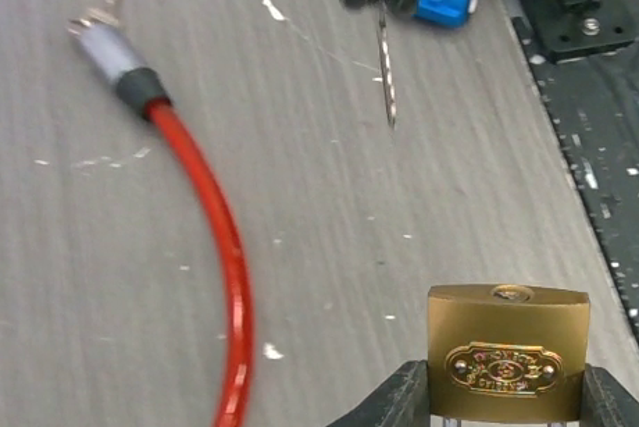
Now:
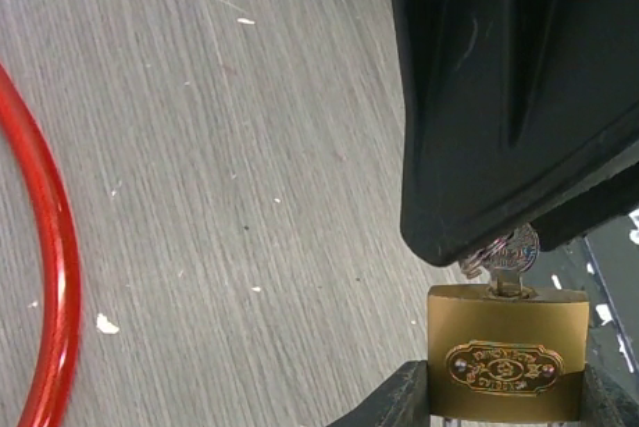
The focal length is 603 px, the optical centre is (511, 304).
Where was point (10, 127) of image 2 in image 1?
[204, 195]
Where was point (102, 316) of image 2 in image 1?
[269, 345]
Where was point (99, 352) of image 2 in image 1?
[267, 375]
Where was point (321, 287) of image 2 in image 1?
hidden
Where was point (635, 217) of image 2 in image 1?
out of view
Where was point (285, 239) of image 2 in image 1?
[414, 271]
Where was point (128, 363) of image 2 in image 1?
[289, 384]
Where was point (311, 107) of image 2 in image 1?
[437, 149]
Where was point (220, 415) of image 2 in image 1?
out of view
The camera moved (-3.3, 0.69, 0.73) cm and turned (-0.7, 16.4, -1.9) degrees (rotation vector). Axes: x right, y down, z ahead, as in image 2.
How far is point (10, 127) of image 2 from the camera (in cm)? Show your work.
Match in image 1: (204, 195)
Lens distortion: too large to triangulate
Depth by eye ≈ 25.7 cm
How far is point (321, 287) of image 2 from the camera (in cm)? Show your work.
Match in image 1: hidden, so can't triangulate
Depth by eye ≈ 30.1 cm
